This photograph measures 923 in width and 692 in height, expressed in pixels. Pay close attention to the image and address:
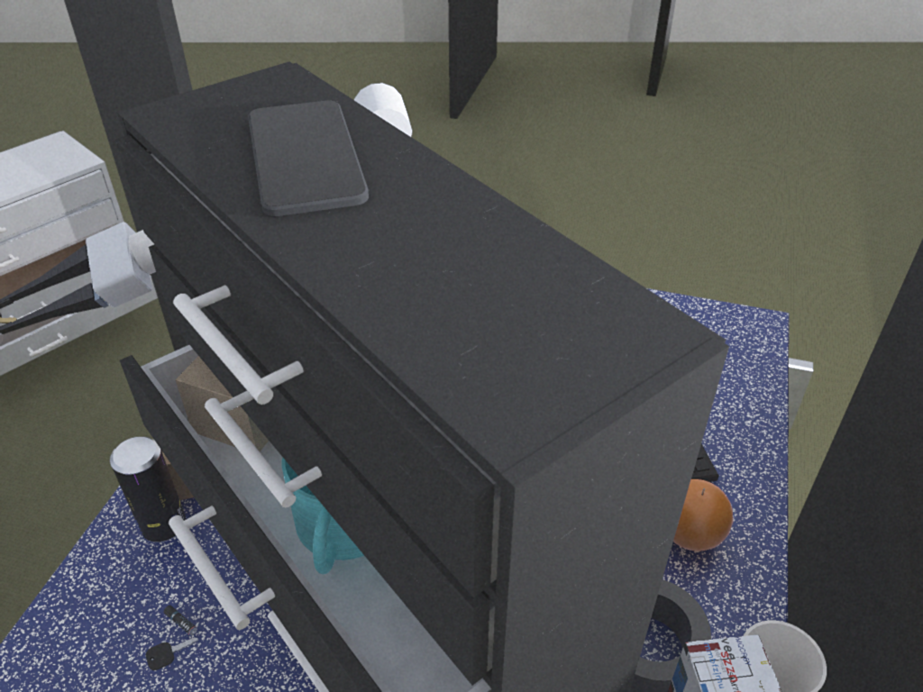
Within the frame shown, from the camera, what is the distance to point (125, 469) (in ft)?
2.927

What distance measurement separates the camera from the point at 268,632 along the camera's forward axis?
897 mm

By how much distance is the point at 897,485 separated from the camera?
1.068 m

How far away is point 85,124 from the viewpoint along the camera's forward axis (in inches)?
139.66

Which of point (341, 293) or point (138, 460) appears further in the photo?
point (138, 460)

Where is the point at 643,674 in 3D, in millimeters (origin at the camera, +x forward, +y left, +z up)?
(811, -176, -319)

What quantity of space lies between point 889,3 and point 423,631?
4422 millimetres

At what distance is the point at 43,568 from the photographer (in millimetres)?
1937

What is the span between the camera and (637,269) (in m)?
2.783

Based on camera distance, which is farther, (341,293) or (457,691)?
(457,691)

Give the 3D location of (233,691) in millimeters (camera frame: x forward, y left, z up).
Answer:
(848, 232, -351)

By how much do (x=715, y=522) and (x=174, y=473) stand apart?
62.8 centimetres

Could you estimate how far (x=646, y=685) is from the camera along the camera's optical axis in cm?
81.7

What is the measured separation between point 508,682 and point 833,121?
3611 millimetres

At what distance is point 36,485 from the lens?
83.32 inches

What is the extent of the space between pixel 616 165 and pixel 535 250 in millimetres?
2900

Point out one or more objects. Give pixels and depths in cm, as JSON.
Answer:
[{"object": "key", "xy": [164, 653], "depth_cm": 87.5}, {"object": "battery", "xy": [180, 620], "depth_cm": 89.6}]

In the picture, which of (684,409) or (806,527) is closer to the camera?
(684,409)
